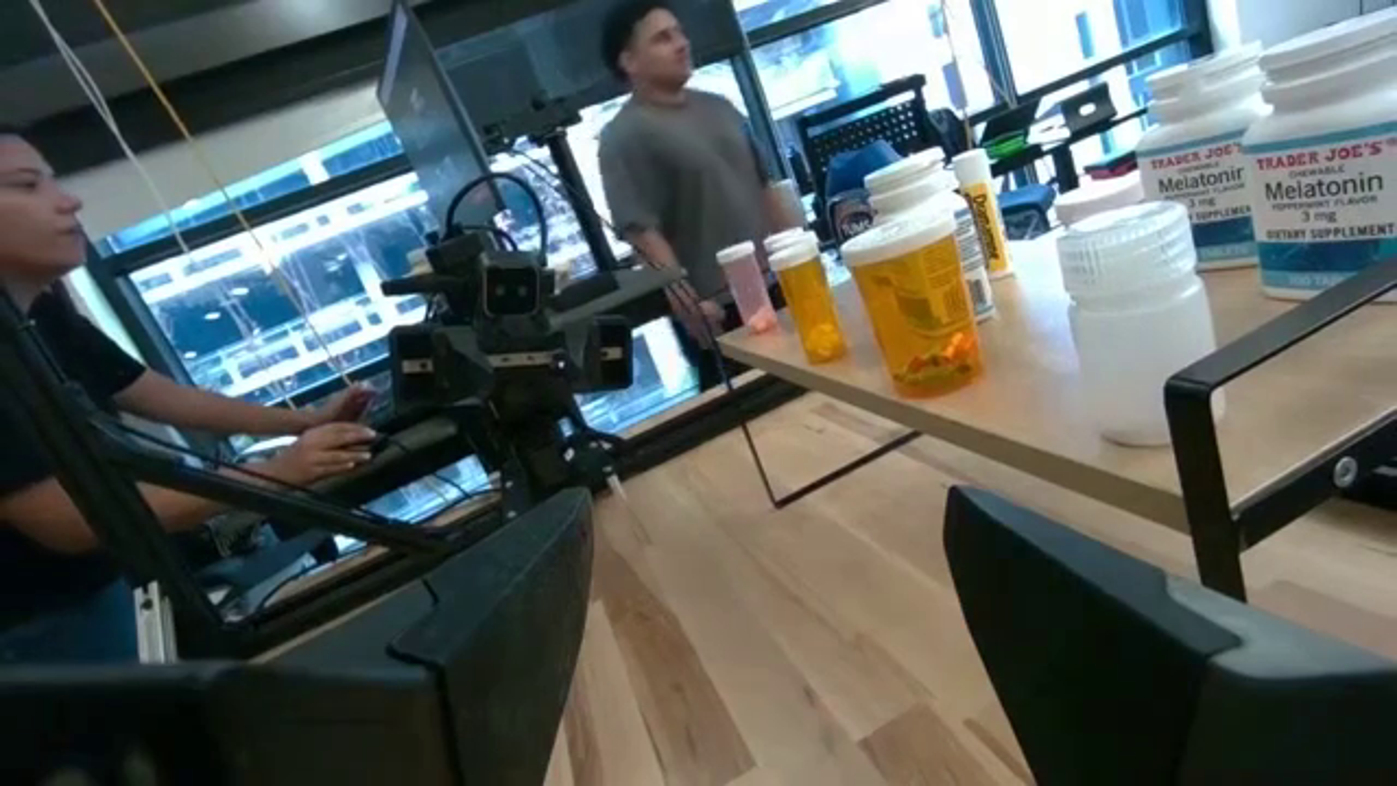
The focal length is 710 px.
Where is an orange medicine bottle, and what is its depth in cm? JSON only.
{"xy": [900, 258], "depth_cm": 27.6}
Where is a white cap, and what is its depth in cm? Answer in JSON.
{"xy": [1127, 249], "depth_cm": 18.1}
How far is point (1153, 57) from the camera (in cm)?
450.2
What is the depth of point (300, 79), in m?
3.33
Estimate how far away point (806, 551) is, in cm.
50.0
